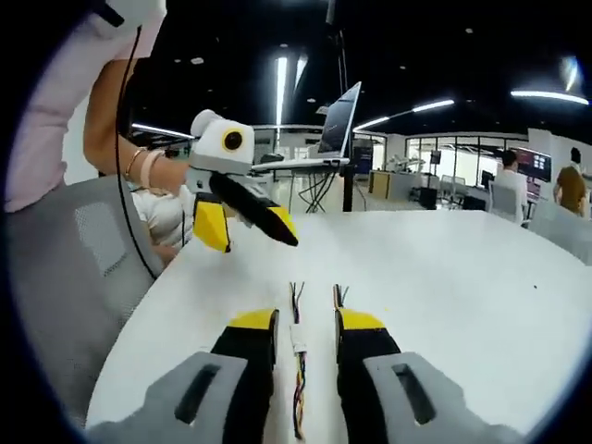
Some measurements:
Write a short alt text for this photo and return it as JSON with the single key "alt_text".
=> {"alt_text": "Wide-angle view from a gripper over a white table with thin colored wires, with a second yellow-tipped gripper and an office behind."}
depth of the point at (228, 334)
Answer in inches.
=> 3.1 inches
How much larger is the depth of the point at (445, 181) than that of the point seen at (348, 189)? Answer in inches.
=> 132.9 inches
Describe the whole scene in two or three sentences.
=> A gripper with yellow-tipped fingers reaches over a white table where thin, multicolored wires lie. On the left, a person's arm is near a second white, black and yellow gripper, with an open laptop on a raised surface behind it. The background is a large office with a dark ceiling, bright strip lights and a few people.
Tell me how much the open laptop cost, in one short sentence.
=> I can't tell the laptop's price from this photo.
What's farther from the viewpoint: the white table seen at (462, 277) or the point at (200, 218)?
=> The white table seen at (462, 277)
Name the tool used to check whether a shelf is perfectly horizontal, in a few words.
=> A spirit level.
